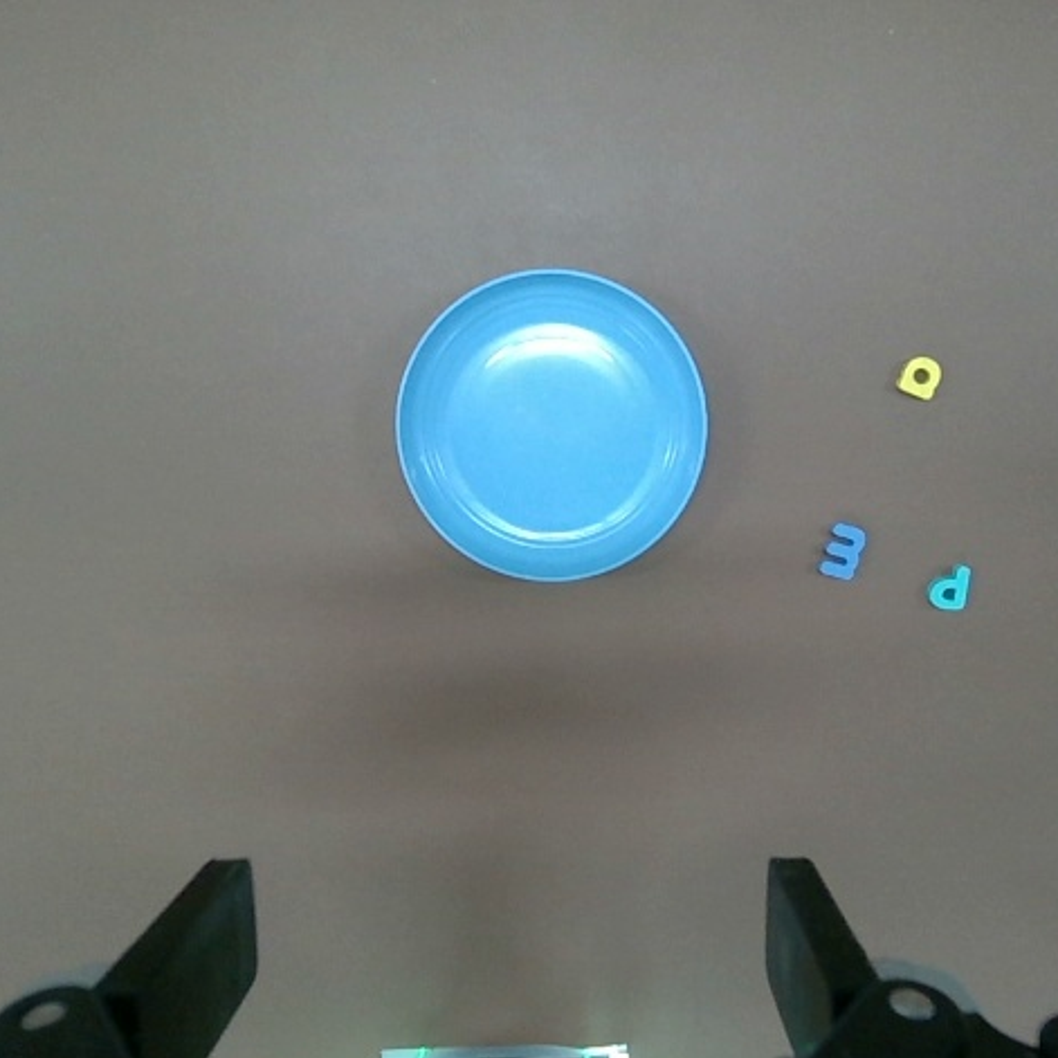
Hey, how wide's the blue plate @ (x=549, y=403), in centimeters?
Approximately 19.6 centimeters.

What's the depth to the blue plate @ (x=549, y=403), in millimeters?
I'd estimate 570 millimeters.

